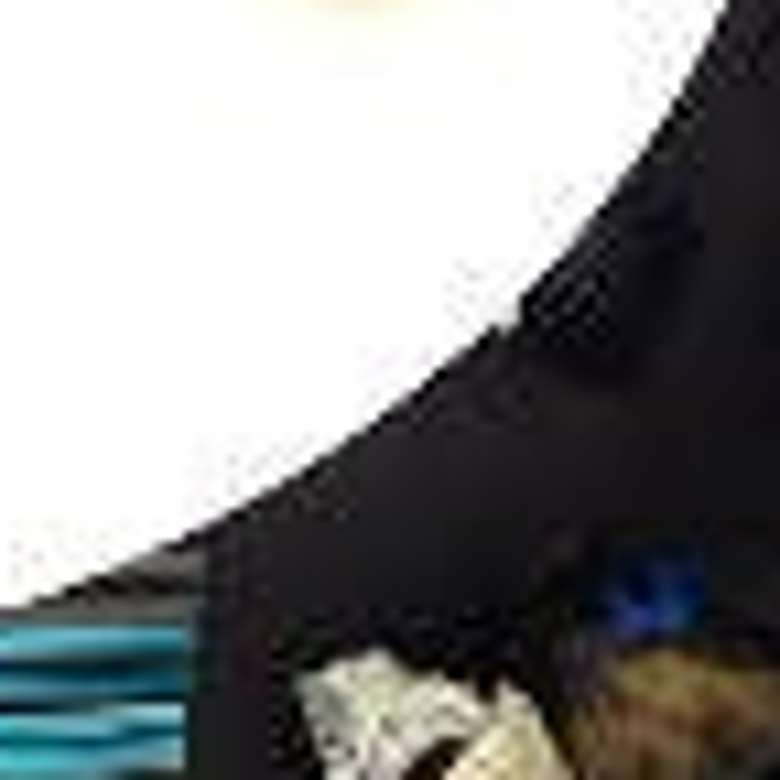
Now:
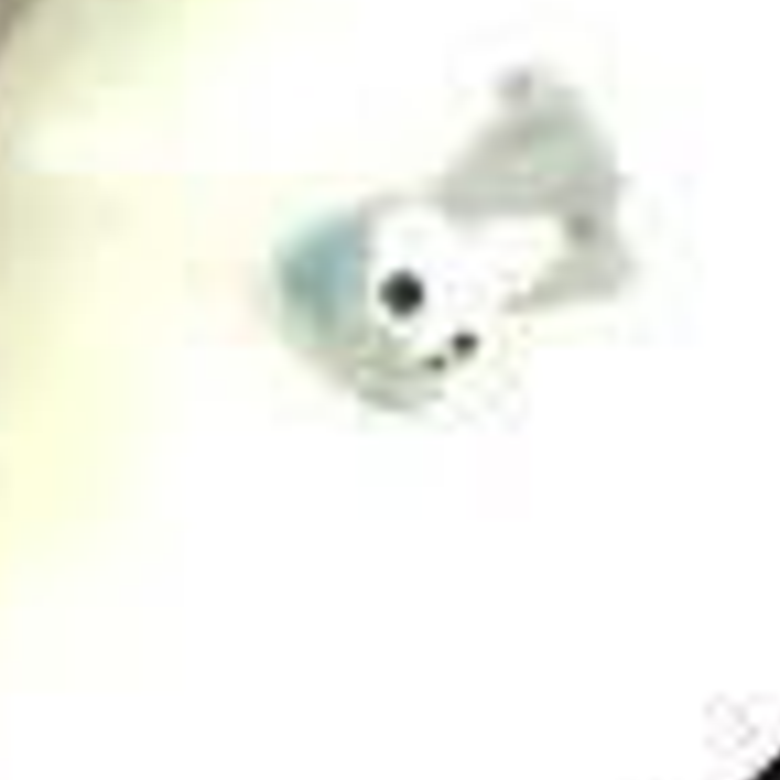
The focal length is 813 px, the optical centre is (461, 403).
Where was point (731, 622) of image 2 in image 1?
[446, 14]
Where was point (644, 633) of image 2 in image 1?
[308, 20]
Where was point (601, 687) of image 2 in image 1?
[260, 98]
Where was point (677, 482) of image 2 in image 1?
out of view
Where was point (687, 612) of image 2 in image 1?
out of view
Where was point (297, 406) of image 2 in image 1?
out of view
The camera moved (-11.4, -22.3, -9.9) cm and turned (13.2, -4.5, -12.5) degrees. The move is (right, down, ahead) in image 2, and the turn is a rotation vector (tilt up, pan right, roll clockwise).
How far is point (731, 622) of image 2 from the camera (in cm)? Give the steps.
In image 1: (446, 14)
Lens distortion: too large to triangulate
Estimated depth ≈ 47.8 cm
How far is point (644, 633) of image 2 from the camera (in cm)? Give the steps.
In image 1: (308, 20)
Lens distortion: too large to triangulate
Estimated depth ≈ 45.1 cm
